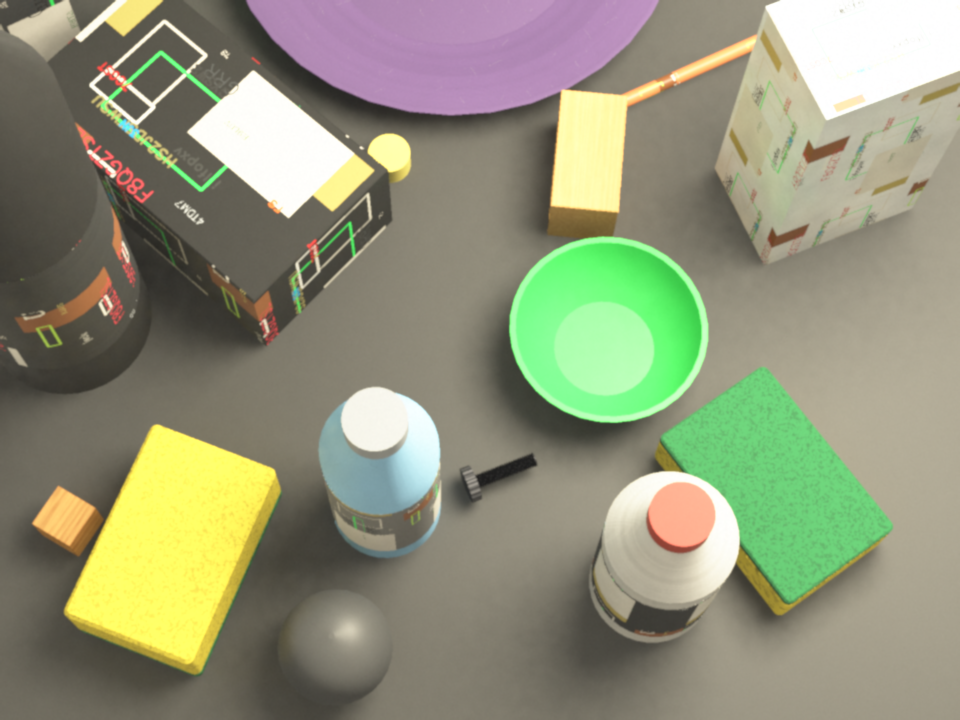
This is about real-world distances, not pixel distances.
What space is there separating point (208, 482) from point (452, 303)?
172mm

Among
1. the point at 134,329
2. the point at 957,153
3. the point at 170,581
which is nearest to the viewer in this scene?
the point at 170,581

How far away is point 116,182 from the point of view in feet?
2.98

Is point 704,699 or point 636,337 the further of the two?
point 636,337

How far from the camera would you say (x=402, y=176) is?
979 mm

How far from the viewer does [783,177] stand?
887 millimetres

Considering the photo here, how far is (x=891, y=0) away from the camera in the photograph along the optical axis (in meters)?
0.83

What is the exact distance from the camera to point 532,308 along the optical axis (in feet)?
3.07

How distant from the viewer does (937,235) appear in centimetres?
97.5

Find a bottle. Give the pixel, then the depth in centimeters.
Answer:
(382, 472), 79.8 centimeters

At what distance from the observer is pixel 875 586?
2.973 ft

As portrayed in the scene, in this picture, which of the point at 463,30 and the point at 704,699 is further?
the point at 463,30

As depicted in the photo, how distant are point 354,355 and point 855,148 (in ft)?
0.94

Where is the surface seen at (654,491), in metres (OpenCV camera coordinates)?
(0.081, 0.061, 0.805)

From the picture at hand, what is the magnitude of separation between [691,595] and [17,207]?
346mm

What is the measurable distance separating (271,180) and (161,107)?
0.07m

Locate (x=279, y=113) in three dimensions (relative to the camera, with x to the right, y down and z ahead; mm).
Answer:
(-106, -130, 922)

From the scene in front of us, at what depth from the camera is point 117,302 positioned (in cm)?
87.8
